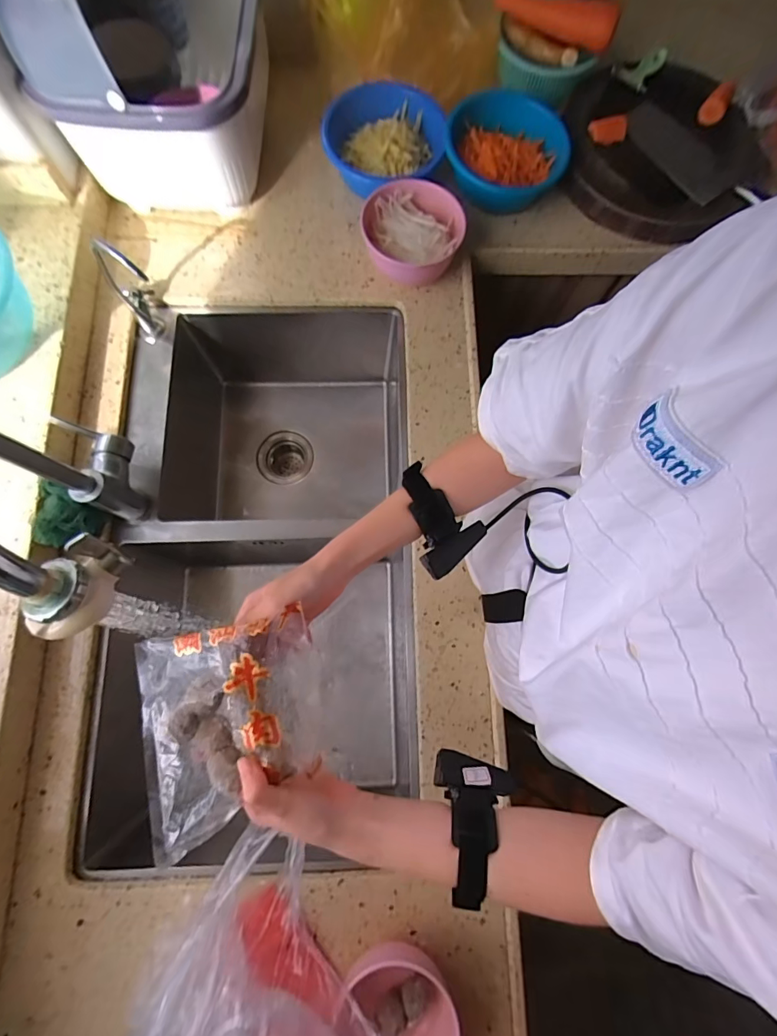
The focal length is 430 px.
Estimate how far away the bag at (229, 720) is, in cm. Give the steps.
Edge pixels: (178, 635), (177, 863)
Real size: about 18.3 cm
Size in pixels = sqrt((178 - 177)^2 + (863 - 635)^2) = 228 px
Distance = focal length * real size / size in pixels = 430 * 18.3 / 228 = 34.5 cm
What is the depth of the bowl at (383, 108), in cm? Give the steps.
Edge pixels: (320, 140), (446, 140)
Real size: about 21.0 cm
Size in pixels = 446 - 320 = 126 px
Distance = focal length * real size / size in pixels = 430 * 21.0 / 126 = 71.7 cm
